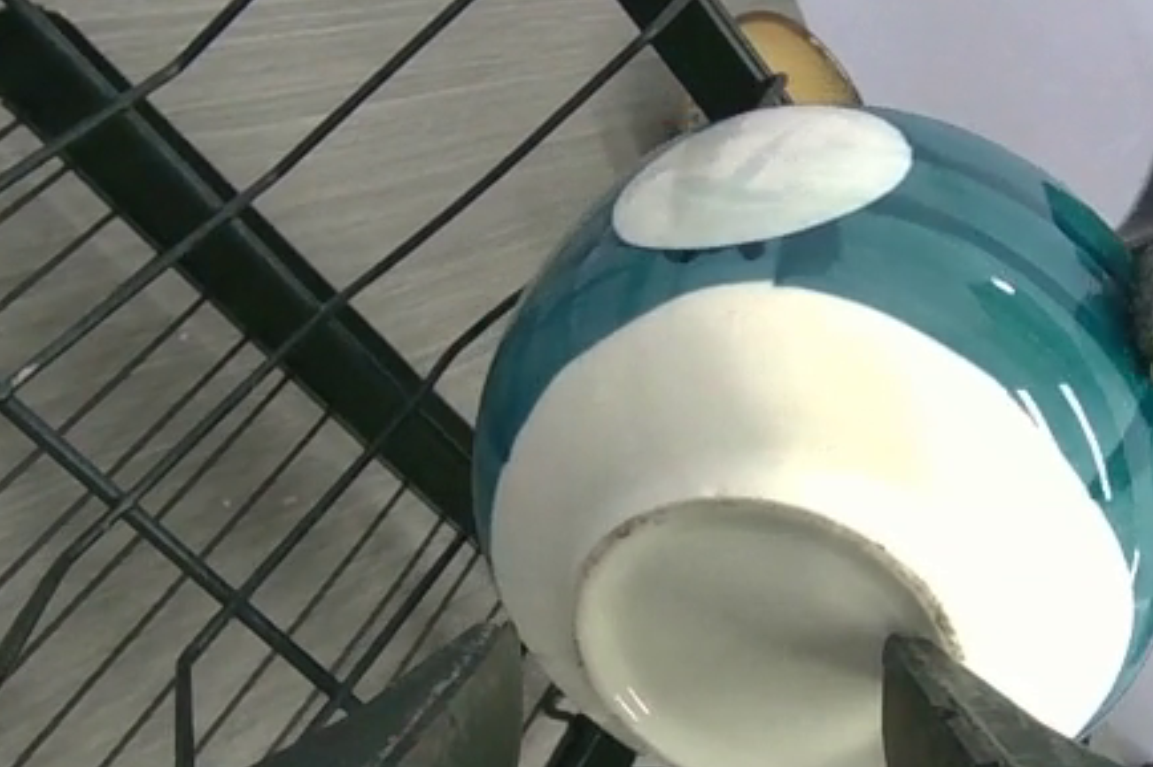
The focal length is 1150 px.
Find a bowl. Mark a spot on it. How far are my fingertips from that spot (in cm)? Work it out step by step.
Where the fingertips would meet: pixel (700, 647), depth ≈ 14.9 cm
Bowl: pixel (843, 370), depth ≈ 13.3 cm
Ahead = object depth - fingertip depth = 13.3 - 14.9 = -1.6 cm
Right of the fingertips ≈ 1.7 cm
Down from the fingertips ≈ -3.4 cm
Distance = √(ahead² + right² + down²) = √((-1.6)² + 1.7² + (-3.4)²) = 4.1 cm
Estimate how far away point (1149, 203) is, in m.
0.22
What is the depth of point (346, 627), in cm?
39.5
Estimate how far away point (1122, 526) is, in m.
0.14
